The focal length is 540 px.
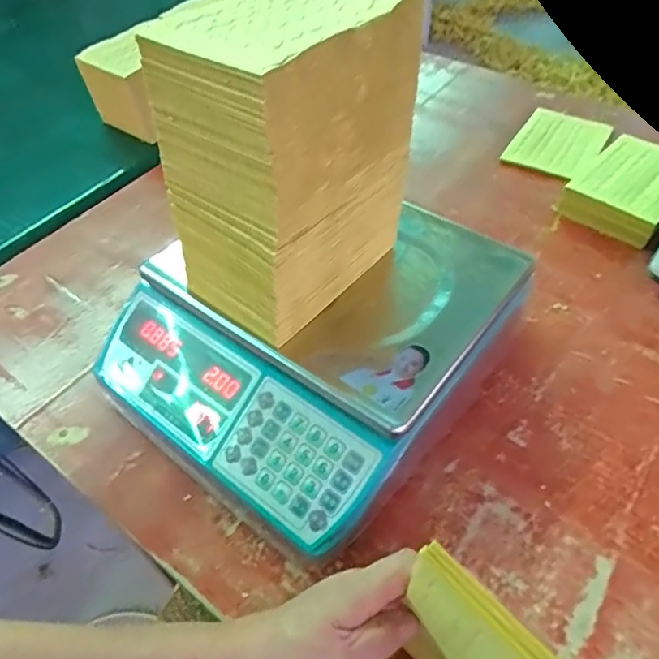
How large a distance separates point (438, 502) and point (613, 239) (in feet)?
1.333

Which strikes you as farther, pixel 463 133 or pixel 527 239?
pixel 463 133

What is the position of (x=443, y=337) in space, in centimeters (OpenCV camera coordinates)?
(9.3, 0.6, 44.3)

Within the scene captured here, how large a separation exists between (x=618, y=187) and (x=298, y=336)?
46.7 cm

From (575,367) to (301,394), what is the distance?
0.933 ft

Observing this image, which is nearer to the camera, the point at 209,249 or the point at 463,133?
the point at 209,249

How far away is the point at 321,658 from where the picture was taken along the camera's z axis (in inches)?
11.91

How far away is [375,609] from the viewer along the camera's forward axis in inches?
12.88

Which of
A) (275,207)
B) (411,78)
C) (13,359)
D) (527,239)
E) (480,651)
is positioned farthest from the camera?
(527,239)

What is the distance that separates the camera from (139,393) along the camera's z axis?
1.628ft

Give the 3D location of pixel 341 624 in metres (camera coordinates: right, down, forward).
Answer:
(0.007, 0.167, 0.309)

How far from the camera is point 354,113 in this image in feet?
1.231

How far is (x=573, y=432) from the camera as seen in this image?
493 millimetres

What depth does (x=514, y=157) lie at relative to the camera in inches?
30.36

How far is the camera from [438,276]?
482 mm

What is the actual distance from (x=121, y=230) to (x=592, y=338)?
0.577m

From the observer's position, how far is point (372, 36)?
352 mm

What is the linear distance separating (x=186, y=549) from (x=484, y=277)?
0.341 metres

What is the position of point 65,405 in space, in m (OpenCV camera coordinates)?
(-0.264, 0.076, 0.545)

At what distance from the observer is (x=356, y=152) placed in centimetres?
39.7

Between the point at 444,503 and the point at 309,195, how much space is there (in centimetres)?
27.5

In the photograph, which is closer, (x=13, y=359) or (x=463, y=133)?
(x=13, y=359)

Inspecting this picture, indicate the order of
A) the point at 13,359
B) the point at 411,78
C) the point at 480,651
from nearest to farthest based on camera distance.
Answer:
the point at 480,651 < the point at 411,78 < the point at 13,359
